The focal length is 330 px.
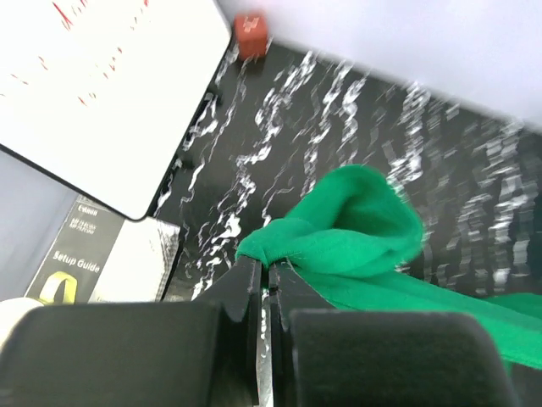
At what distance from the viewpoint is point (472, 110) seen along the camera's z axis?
2.292 feet

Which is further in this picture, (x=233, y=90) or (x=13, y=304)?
(x=233, y=90)

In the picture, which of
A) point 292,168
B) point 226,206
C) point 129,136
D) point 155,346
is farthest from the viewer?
point 292,168

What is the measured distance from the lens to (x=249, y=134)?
612 millimetres

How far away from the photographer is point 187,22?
21.42 inches

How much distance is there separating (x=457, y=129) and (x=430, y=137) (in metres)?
0.070

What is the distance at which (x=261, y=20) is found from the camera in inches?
24.65

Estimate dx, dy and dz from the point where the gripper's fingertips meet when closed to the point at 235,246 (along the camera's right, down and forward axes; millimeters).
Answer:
(-58, 46, 394)

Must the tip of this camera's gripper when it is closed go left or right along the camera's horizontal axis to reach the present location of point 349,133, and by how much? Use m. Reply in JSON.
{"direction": "right", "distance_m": 0.152}

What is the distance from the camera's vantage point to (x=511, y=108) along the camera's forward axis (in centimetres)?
67.4

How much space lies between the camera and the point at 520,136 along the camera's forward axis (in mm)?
692

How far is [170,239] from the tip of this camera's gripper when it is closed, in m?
0.375

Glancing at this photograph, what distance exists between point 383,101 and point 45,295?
65.8 cm

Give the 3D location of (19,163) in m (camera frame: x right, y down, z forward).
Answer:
(-0.322, -0.055, 0.416)

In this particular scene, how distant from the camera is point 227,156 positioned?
1.943 ft

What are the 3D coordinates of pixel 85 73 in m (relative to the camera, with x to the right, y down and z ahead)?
(-0.233, -0.167, 0.409)

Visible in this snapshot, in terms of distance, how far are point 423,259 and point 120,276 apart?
0.498 m

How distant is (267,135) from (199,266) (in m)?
0.268

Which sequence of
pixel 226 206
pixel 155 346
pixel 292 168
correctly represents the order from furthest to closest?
1. pixel 292 168
2. pixel 226 206
3. pixel 155 346

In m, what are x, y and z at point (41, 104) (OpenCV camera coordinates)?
(-0.262, -0.115, 0.370)

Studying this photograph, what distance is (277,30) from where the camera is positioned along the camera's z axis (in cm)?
66.6

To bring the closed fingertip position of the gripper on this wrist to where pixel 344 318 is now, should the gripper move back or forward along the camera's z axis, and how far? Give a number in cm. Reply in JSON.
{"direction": "back", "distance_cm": 10.9}

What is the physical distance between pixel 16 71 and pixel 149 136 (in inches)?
7.24

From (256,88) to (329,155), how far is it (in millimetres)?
197

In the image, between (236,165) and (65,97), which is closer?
(65,97)

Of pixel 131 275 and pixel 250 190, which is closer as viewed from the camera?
pixel 131 275

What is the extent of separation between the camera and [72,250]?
1.634 ft
